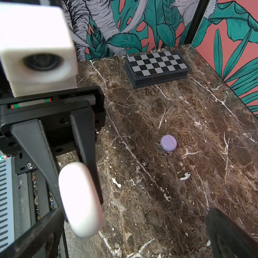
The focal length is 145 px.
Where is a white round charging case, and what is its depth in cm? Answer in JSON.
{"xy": [81, 199], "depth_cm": 8.9}
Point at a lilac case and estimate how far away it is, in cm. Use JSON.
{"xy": [168, 143], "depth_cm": 43.0}
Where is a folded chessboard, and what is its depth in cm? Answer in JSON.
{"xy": [157, 64], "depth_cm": 57.1}
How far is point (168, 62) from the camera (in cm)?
58.5
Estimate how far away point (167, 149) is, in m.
0.427
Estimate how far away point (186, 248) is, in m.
0.330
